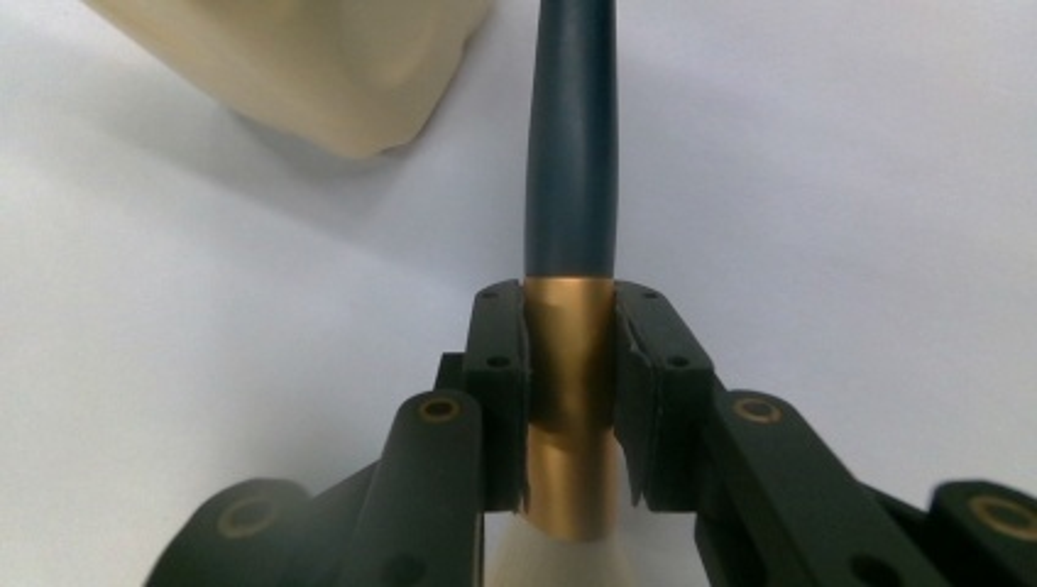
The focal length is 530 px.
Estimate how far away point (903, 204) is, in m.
0.14
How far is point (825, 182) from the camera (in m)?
0.15
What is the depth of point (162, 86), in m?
0.17
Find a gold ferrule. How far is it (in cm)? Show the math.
Location: (571, 505)
Edge pixels: (568, 279), (571, 539)
Apparent size = sqrt((571 - 568)^2 + (539 - 279)^2) = 260 px
Actual size: about 4.2 cm
Depth = focal length * actual size / apparent size = 530 * 4.2 / 260 = 8.6 cm
